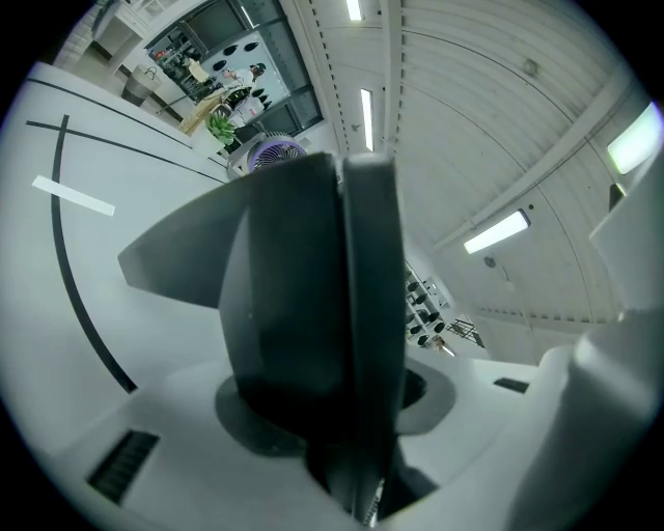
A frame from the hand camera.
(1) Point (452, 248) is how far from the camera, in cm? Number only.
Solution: 280
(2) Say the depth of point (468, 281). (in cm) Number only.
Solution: 280
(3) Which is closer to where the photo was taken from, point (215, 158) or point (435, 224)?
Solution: point (215, 158)
